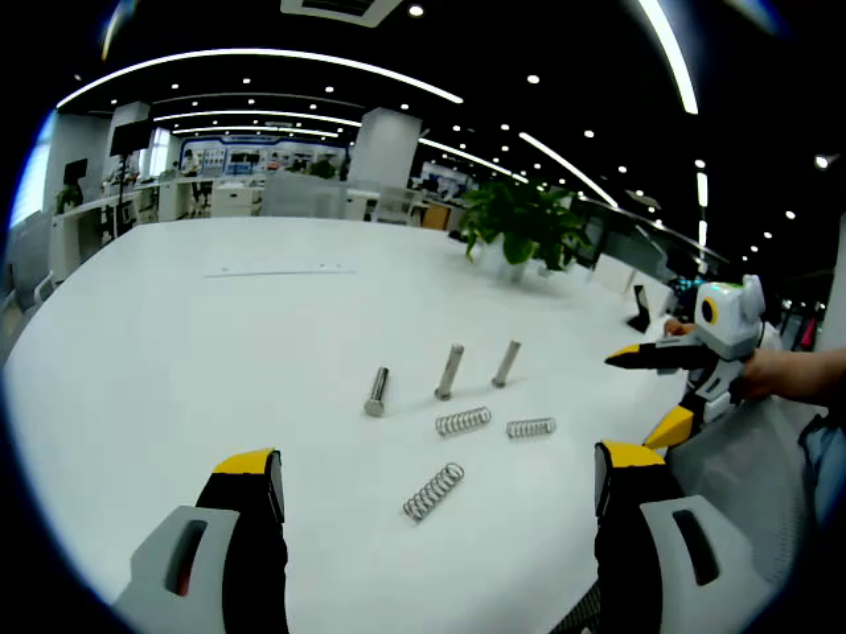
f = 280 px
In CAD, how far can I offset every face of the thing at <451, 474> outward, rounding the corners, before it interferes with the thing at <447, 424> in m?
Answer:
Approx. 0.033 m.
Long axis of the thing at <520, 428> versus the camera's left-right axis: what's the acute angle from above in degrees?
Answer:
Approx. 9°.
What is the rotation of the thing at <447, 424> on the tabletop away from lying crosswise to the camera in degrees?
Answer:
Approx. 25°.
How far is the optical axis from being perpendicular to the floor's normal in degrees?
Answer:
Approx. 26°.
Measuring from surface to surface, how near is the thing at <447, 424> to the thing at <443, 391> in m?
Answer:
Approx. 0.026 m.
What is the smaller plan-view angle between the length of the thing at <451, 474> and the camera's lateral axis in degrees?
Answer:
Approx. 50°.
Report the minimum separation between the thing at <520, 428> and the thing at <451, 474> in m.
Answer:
Approx. 0.067 m.
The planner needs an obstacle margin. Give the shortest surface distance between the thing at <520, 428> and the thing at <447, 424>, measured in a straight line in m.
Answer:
Approx. 0.019 m.
